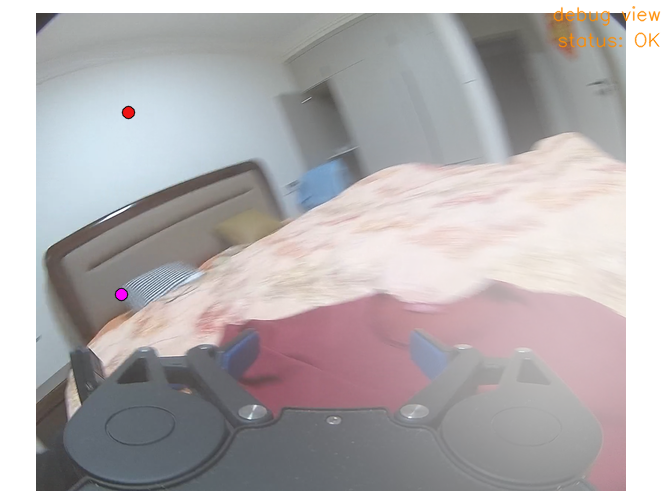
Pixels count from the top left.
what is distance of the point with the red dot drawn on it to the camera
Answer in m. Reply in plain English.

The camera is 1.37 meters from the point with the red dot drawn on it.

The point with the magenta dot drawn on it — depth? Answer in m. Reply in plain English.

That's 1.10 meters.

